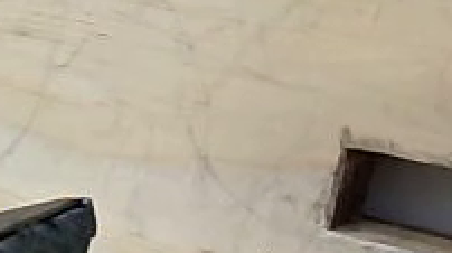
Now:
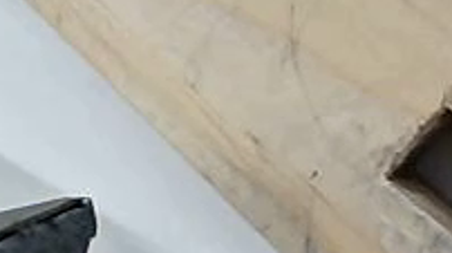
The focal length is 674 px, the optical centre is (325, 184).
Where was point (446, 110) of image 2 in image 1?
moved
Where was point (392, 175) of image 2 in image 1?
moved
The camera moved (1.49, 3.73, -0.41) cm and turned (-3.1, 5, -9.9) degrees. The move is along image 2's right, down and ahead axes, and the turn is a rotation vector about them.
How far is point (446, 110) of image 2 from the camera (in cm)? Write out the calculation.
Same point in image 1: it moved, so can't triangulate
Estimated depth ≈ 10.2 cm
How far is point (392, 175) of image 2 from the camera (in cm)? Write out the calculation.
Same point in image 1: it moved, so can't triangulate
Estimated depth ≈ 10.3 cm
